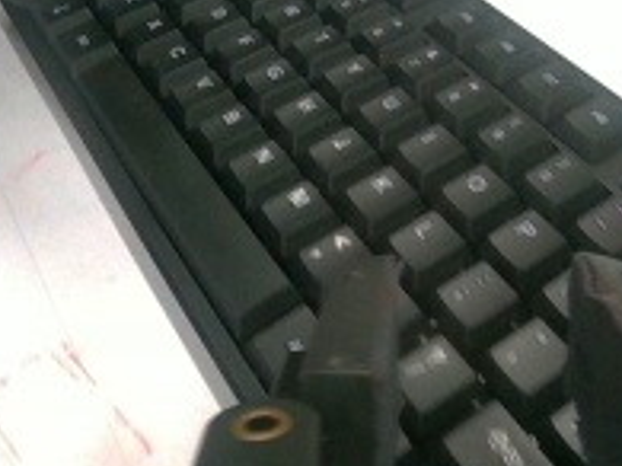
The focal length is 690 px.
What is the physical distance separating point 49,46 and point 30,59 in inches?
1.06

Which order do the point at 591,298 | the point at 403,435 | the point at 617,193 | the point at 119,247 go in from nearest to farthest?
the point at 591,298, the point at 403,435, the point at 617,193, the point at 119,247

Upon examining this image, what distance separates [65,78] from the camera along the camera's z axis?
23.2cm

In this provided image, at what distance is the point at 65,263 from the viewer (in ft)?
0.662

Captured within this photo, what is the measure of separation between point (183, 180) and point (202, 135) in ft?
0.053

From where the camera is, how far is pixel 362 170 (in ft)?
0.588

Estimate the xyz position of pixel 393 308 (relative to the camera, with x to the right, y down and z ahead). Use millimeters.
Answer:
(11, 10, 90)

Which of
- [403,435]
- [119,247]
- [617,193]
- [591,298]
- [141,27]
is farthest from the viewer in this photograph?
[141,27]

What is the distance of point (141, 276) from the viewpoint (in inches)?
7.64

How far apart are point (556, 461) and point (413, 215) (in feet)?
0.220

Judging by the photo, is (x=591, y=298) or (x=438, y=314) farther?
(x=438, y=314)

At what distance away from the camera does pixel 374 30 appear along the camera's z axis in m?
0.212

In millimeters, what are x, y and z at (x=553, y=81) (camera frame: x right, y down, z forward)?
(67, -42, 185)

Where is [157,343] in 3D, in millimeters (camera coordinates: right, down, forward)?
(-37, 28, 180)

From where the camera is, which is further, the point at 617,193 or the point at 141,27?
the point at 141,27

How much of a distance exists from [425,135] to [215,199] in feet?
0.185

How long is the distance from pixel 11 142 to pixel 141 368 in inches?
4.02

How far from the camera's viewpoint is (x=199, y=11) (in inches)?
9.25

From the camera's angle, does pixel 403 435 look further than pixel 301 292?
No

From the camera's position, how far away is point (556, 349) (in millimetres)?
135

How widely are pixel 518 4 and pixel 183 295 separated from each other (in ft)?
0.527

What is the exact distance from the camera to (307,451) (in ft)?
0.215

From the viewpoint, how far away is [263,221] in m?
0.175
